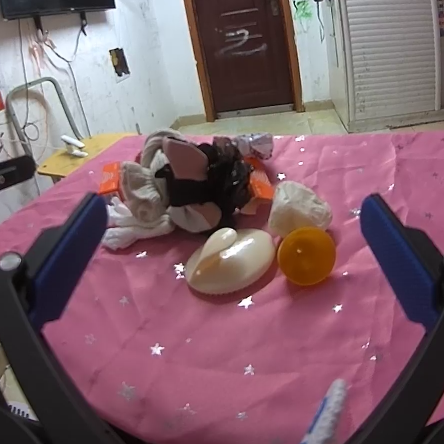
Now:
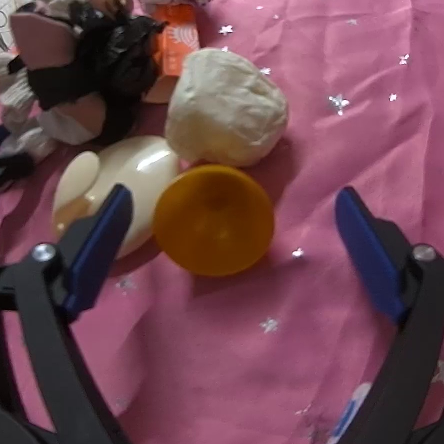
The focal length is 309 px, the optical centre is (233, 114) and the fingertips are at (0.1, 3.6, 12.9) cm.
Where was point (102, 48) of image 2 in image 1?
[229, 175]
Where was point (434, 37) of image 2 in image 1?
[409, 173]
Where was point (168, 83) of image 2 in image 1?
[256, 201]
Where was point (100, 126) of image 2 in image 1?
[217, 222]
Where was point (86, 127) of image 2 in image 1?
[208, 221]
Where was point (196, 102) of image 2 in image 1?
[290, 204]
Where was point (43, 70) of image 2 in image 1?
[187, 180]
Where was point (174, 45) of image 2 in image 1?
[256, 181]
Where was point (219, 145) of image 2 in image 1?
[301, 226]
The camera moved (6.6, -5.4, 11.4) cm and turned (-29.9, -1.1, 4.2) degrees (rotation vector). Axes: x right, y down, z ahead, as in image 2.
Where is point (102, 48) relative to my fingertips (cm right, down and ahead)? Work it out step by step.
Match in image 1: (229, 175)
Lens distortion: too large to triangulate
Depth ~ 14.7 cm
Right of the camera ~ -6.8 cm
Down from the camera ~ -3.4 cm
Offset = (right, down, depth) - fingertips = (-6.8, -3.4, 14.7) - (0.1, 3.6, 12.9) = (-6.9, -7.0, 1.8) cm
Would closing now pinch that exact spot? no
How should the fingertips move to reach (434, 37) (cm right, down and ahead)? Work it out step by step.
Match in image 1: (409, 173)
Lens distortion: too large to triangulate
Depth ~ 16.8 cm
Right of the camera ~ 13.3 cm
Down from the camera ~ -5.1 cm
Offset = (right, down, depth) - fingertips = (13.3, -5.1, 16.8) - (0.1, 3.6, 12.9) = (13.2, -8.7, 3.9) cm
Would closing now pinch that exact spot? no
